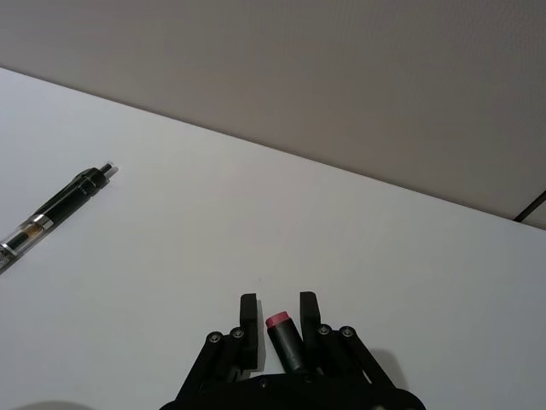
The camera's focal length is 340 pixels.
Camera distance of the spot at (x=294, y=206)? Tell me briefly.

Roughly 0.243 meters.

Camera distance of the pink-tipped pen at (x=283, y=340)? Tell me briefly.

Roughly 0.162 meters.

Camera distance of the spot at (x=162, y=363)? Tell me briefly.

Roughly 0.171 meters.

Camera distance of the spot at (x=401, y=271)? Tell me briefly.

Roughly 0.220 meters.

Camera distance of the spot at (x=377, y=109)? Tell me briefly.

Roughly 0.211 meters.

